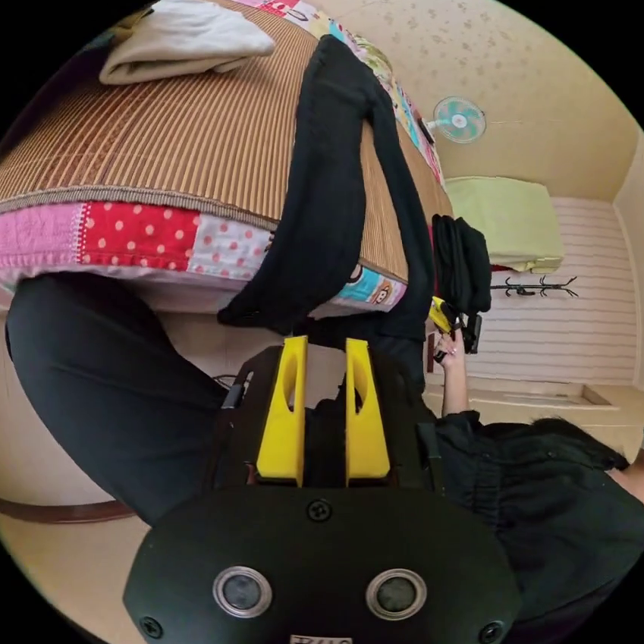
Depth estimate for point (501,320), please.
1.754 meters.
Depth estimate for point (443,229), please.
0.628 meters.
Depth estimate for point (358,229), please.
0.286 meters.
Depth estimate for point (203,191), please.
0.177 meters.
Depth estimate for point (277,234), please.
0.234 meters.
